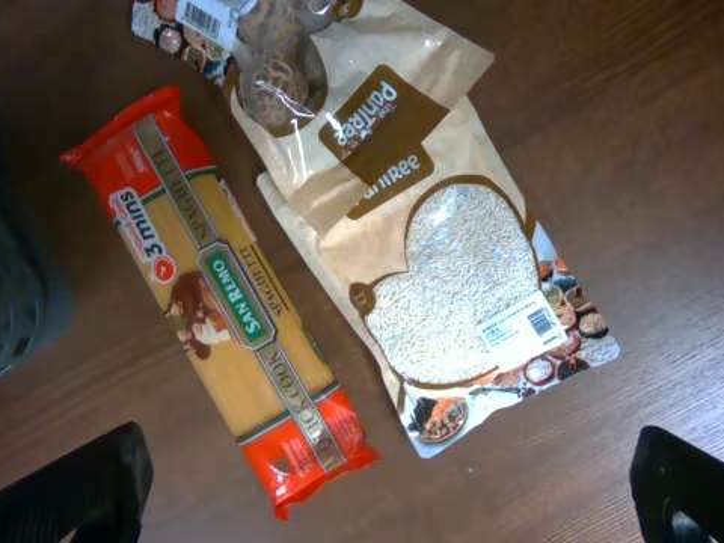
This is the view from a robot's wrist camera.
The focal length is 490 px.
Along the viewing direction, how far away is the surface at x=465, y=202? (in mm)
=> roughly 332 mm
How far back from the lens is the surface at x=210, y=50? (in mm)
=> roughly 349 mm
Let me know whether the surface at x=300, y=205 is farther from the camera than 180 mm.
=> yes
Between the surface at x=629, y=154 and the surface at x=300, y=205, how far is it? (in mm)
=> roughly 229 mm
